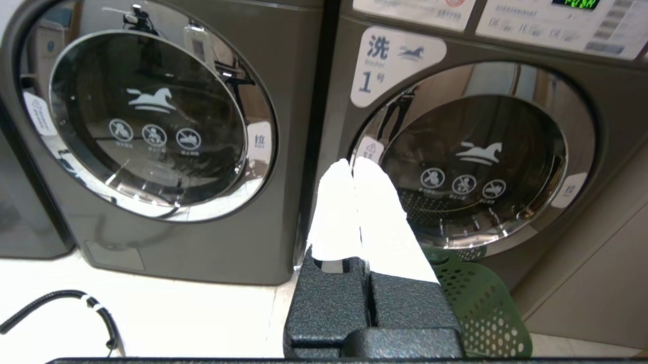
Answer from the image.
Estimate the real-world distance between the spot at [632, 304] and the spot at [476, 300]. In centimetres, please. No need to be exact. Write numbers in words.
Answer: Forty-seven centimetres.
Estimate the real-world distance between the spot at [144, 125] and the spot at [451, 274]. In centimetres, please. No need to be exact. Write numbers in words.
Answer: Eighty-five centimetres.
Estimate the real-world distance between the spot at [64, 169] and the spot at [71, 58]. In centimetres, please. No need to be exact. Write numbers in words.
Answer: Twenty-nine centimetres.
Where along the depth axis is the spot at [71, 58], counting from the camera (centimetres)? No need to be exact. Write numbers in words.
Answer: Sixty-two centimetres.
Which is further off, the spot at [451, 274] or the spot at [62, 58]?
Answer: The spot at [451, 274].
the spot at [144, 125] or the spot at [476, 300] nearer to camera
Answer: The spot at [144, 125].
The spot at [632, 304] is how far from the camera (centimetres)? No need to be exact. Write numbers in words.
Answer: Ninety-four centimetres.
